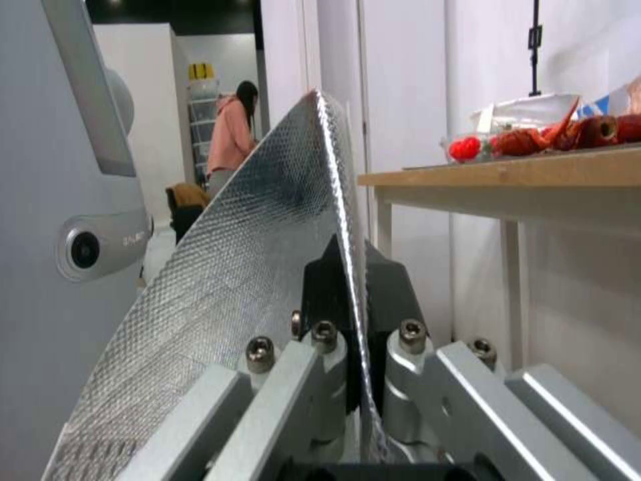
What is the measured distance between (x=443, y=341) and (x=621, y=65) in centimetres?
108.3

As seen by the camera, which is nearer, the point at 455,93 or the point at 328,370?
the point at 328,370

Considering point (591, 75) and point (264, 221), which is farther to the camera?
point (591, 75)

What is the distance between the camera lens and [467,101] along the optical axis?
1.361m

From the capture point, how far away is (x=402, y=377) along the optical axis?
89 mm

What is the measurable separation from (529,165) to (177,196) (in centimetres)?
267.1

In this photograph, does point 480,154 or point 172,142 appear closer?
point 480,154

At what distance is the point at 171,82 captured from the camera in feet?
10.965

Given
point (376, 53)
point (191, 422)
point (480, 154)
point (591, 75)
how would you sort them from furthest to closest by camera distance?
point (376, 53)
point (591, 75)
point (480, 154)
point (191, 422)

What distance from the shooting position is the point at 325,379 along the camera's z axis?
0.089 m

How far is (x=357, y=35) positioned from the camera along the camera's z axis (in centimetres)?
139.5

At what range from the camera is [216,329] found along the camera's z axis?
154mm

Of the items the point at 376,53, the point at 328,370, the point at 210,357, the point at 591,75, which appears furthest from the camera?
the point at 376,53

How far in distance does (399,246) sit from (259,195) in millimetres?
1396

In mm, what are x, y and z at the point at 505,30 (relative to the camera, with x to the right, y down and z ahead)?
(651, -568, 1134)

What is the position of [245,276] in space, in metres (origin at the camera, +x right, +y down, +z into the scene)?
(-0.038, 0.013, 0.158)

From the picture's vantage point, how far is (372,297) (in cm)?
10.9

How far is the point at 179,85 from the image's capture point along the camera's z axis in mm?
3579

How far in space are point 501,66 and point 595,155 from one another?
1.104m

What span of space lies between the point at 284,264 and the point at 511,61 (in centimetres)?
127.4

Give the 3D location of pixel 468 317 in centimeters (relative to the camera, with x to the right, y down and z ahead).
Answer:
(68.3, 26.2, 150.3)

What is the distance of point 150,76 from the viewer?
3.272 meters

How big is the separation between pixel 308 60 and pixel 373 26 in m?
0.304
